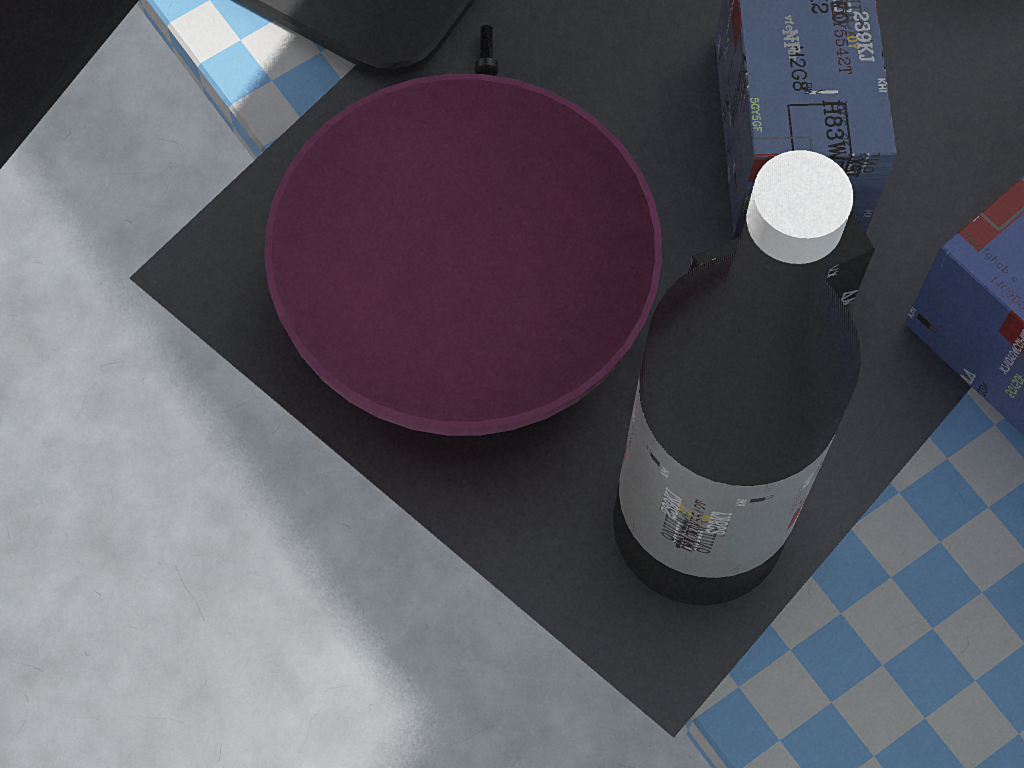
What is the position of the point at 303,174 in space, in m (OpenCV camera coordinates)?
(-0.092, -0.093, 0.876)

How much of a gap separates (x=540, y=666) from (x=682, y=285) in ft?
2.999

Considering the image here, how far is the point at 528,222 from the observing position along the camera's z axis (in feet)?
3.017

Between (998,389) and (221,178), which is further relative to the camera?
(221,178)

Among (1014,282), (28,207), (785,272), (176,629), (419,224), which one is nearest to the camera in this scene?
(785,272)

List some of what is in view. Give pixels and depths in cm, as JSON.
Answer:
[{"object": "bolt", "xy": [486, 53], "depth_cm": 95.5}, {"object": "box", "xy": [804, 93], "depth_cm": 87.2}]

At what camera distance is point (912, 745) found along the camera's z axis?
2.742 ft

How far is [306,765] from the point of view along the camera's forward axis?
153.6cm

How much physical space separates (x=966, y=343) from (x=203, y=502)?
879 millimetres

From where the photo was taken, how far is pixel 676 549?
2.621ft

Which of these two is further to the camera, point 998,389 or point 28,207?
point 28,207

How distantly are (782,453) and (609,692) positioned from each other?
899 millimetres

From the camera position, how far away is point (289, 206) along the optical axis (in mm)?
873

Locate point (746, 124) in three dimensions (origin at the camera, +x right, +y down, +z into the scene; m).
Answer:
(0.104, -0.115, 0.877)

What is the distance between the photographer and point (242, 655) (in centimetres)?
157.0

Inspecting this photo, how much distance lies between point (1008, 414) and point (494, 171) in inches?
10.18

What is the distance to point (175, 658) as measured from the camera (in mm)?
1568

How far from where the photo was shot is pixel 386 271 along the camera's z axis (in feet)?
2.991
